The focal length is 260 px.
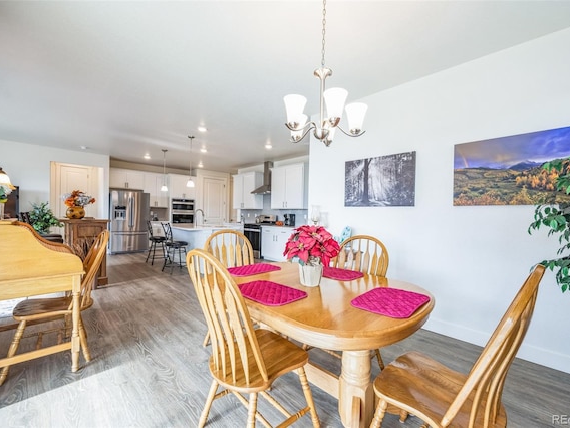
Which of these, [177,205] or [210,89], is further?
[177,205]

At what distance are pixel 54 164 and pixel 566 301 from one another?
29.4 feet

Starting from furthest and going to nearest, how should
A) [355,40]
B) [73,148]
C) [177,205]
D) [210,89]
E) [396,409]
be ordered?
[177,205]
[73,148]
[210,89]
[355,40]
[396,409]

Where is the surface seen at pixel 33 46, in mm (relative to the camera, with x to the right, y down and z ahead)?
(-2185, -1458, 2358)

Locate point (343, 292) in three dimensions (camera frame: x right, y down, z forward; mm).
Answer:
(333, 441, 1429)

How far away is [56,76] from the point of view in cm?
287

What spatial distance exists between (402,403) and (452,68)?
111 inches

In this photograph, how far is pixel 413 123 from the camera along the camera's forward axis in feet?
8.77

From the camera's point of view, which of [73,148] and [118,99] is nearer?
[118,99]

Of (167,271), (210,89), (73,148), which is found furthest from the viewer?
(73,148)

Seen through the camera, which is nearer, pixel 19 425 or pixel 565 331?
pixel 19 425

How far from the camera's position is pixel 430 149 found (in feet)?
8.33

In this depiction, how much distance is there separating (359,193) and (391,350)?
1691 millimetres

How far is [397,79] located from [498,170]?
1330 mm

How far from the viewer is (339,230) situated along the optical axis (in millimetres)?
3333

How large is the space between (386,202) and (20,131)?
6.33 metres

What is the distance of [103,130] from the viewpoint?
464cm

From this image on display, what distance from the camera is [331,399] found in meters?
1.61

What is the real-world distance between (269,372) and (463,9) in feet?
8.32

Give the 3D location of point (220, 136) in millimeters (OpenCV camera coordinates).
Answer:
(-1170, -1426, 4798)

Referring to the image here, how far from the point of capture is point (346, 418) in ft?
3.97

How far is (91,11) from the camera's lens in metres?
1.91

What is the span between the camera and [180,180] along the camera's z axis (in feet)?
25.2
